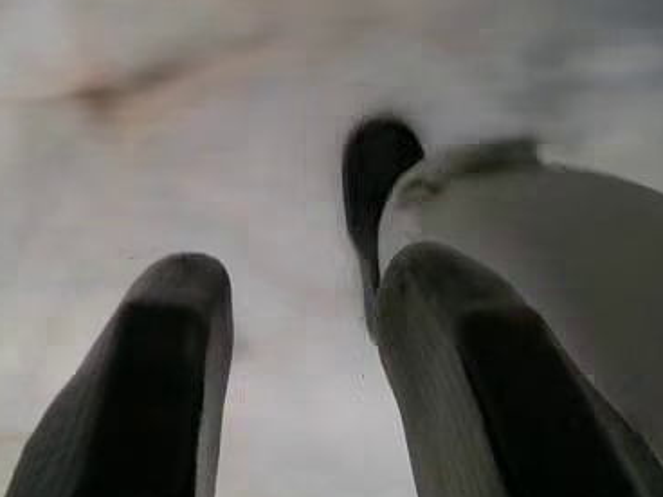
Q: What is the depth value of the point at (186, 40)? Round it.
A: 61 centimetres
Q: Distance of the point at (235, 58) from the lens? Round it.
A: 61 centimetres
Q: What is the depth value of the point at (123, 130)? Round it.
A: 63 centimetres
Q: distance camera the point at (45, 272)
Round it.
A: 67 centimetres
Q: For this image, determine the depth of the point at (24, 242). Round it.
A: 67 centimetres
